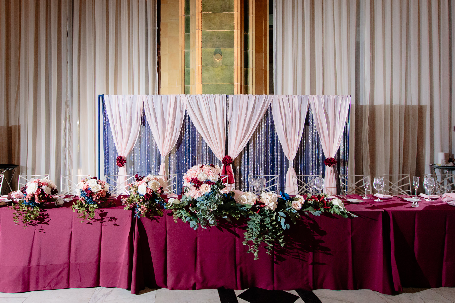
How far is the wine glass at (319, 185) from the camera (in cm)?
264.5
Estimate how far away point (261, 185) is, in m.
2.793
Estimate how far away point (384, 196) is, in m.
2.945
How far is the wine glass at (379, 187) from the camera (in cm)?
276.4
